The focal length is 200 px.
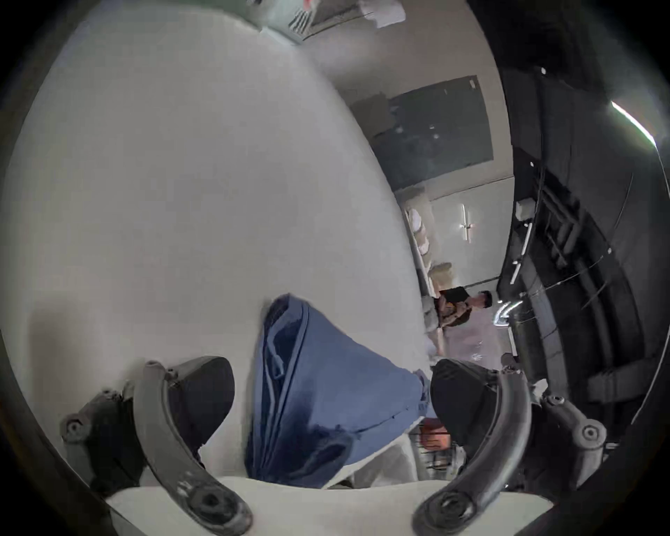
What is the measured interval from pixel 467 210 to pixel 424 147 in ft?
5.188

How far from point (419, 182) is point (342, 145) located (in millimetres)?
3014

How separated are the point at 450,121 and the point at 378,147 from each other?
116.9 centimetres

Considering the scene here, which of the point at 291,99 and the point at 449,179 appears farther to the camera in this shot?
the point at 449,179

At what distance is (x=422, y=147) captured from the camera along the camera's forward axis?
2397mm

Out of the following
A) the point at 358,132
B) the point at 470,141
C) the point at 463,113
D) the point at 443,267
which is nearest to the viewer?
the point at 358,132

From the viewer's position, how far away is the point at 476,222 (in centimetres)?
334.6

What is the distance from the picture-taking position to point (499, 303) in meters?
5.192

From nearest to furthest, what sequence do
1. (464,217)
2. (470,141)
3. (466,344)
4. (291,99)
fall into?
1. (291,99)
2. (470,141)
3. (464,217)
4. (466,344)

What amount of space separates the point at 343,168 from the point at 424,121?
2756mm

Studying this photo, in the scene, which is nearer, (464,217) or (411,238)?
(411,238)

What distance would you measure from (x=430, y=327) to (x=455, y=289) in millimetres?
566

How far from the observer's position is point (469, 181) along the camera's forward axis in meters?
2.699

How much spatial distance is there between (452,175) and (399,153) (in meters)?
1.007

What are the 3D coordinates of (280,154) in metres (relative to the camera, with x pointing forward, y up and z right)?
(0.190, 0.125, -0.060)

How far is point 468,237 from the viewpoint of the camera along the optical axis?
370.3 centimetres

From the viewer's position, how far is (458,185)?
9.188 feet

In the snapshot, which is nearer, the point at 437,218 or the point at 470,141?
the point at 470,141

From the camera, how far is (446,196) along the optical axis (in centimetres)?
300.6

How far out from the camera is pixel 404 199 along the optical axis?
3001 mm

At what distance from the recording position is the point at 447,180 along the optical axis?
2.769 metres

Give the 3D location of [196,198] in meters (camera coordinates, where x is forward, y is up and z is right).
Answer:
(0.098, 0.042, -0.085)

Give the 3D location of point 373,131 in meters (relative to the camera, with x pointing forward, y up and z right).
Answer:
(1.582, 1.305, 0.366)
